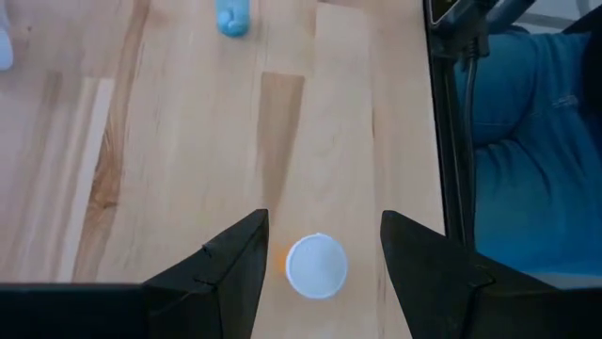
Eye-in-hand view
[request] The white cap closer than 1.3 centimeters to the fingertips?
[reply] no
